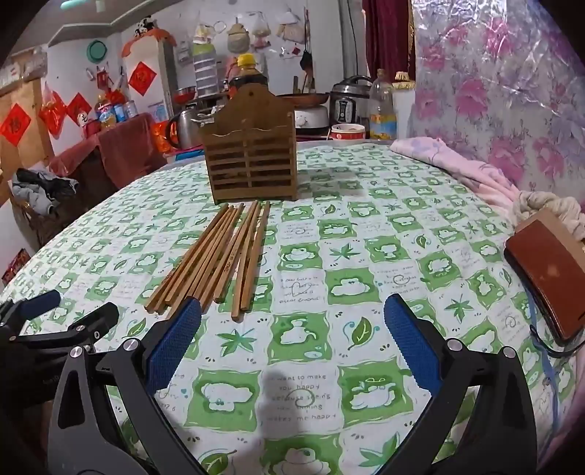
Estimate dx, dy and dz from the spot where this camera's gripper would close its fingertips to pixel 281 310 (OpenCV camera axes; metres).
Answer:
(-0.010, 0.024, 0.043)

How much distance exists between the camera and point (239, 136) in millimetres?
309

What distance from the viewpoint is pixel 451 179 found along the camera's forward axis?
40.5 centimetres

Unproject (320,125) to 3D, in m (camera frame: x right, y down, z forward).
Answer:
(0.120, -0.483, 0.909)

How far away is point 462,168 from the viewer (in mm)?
380

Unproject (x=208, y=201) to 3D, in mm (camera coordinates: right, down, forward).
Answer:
(-151, -58, 378)

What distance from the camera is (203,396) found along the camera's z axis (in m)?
0.107

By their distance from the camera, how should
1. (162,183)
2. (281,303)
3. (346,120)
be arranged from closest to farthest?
1. (281,303)
2. (162,183)
3. (346,120)

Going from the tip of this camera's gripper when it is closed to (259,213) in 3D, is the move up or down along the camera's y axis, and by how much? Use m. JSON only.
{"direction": "up", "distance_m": 0.067}

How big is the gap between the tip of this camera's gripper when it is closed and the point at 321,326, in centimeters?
4.6

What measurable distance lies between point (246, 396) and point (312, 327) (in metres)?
0.070

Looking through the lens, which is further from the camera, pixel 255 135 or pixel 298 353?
pixel 255 135

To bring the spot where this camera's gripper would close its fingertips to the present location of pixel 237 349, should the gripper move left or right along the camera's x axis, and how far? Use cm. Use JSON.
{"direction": "left", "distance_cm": 4.0}

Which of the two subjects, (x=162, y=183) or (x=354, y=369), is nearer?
(x=354, y=369)

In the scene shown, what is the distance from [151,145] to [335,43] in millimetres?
2090

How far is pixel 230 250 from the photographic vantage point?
9.60 inches

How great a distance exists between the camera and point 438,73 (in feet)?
1.363

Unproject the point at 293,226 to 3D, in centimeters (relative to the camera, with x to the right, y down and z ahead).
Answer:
(0.0, -1.0, 28.1)

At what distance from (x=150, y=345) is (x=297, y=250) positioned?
18.6cm

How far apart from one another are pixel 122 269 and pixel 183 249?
0.091 m

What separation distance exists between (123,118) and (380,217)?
2.197 metres

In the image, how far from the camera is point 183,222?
316mm

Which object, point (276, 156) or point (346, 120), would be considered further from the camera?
point (346, 120)

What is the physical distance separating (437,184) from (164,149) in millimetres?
2280

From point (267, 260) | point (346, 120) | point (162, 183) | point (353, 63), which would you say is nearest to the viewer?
point (267, 260)

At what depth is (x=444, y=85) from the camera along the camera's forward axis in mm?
418

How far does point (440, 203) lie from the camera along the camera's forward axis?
0.308 meters
